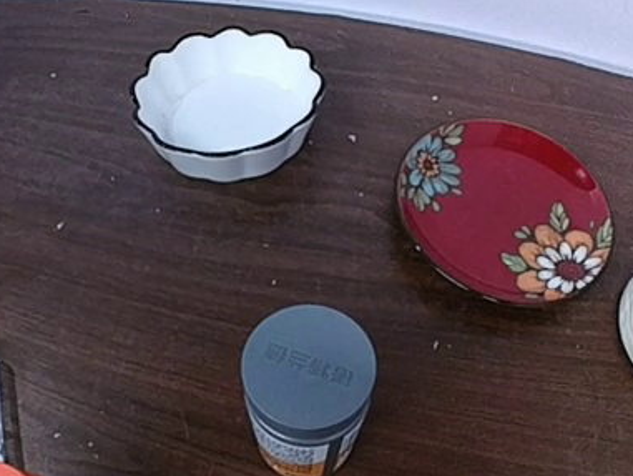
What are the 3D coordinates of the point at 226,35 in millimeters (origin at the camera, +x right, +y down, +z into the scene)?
(-70, -161, 428)

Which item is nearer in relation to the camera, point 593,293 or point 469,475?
point 469,475

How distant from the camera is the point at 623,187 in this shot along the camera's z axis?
0.409m

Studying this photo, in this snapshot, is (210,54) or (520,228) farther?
(210,54)

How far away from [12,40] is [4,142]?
0.159m

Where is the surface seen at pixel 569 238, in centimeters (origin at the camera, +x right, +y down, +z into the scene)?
(17.7, 0.1, 36.9)

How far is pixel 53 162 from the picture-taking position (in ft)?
1.329

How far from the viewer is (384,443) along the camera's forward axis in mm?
297

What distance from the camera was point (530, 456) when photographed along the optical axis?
0.292 meters

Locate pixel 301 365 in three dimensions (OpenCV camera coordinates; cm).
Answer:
(-0.5, 4.8, 20.9)

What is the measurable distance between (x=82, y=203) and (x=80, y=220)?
0.015 m

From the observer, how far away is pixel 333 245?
1.214 ft

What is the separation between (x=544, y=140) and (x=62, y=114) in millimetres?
391

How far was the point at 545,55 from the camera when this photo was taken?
500 millimetres

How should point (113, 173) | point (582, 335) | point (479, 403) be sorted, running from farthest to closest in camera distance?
point (113, 173), point (582, 335), point (479, 403)

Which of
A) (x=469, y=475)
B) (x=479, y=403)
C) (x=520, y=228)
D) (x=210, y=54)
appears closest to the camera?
(x=469, y=475)

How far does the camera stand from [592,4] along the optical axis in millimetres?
472

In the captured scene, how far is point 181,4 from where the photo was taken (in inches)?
20.93

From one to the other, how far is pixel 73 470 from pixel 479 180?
1.075 feet

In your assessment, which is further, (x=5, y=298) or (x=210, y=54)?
(x=210, y=54)

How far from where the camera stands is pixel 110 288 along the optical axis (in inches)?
13.60

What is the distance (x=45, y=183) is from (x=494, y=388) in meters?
0.346

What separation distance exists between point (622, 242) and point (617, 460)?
0.538 feet
